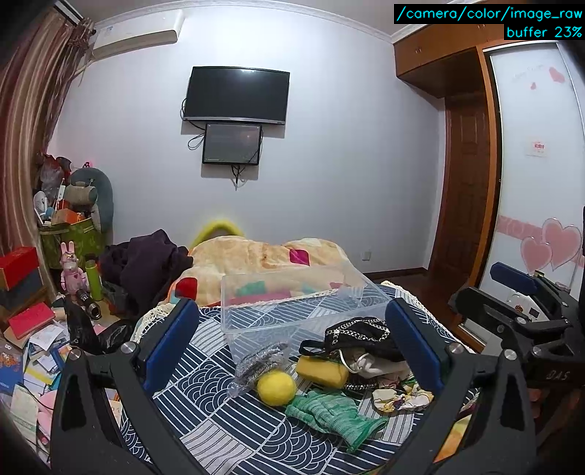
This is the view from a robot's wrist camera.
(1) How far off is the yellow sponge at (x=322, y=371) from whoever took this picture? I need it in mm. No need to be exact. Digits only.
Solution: 235
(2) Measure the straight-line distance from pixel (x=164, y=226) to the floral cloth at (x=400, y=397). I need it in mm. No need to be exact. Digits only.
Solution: 1706
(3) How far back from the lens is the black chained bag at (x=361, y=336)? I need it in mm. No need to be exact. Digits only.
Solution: 234
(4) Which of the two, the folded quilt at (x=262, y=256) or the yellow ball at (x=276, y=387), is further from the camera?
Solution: folded quilt
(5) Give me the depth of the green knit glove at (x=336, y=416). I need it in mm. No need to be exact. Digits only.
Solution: 173
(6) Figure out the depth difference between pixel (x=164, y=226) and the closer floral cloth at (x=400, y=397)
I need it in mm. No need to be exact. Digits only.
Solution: 1285
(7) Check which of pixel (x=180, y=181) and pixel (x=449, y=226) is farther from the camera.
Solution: pixel (x=449, y=226)
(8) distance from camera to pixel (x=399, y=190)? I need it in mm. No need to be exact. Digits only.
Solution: 1926
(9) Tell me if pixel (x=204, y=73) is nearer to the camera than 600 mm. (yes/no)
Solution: no
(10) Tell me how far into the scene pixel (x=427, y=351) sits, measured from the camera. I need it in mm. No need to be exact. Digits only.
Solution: 67
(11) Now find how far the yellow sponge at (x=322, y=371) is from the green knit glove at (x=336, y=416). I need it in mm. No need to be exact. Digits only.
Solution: 66
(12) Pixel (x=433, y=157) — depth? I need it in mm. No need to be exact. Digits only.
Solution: 1948
